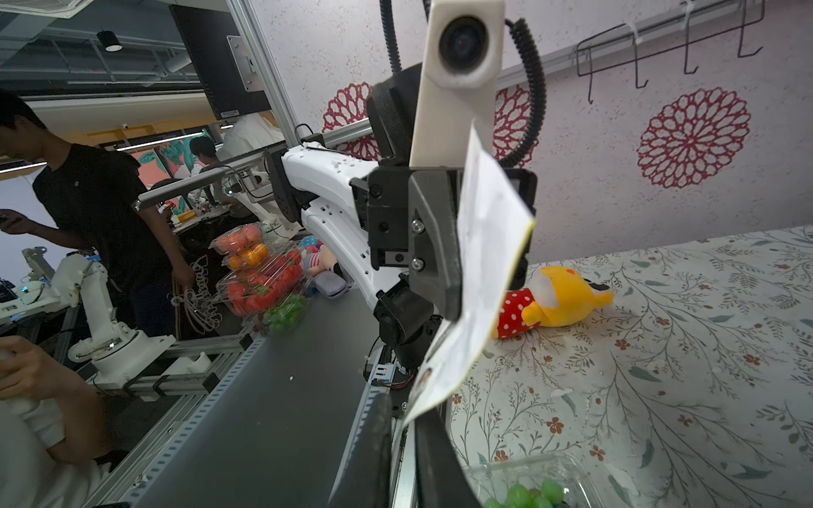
Which way is the green-and-blue fruit box near column 567, row 474 from the gripper, left or right?

Right.

From this vantage point, how far off is the green-and-blue fruit box near column 567, row 474? No need to be exact.

About 307 mm.

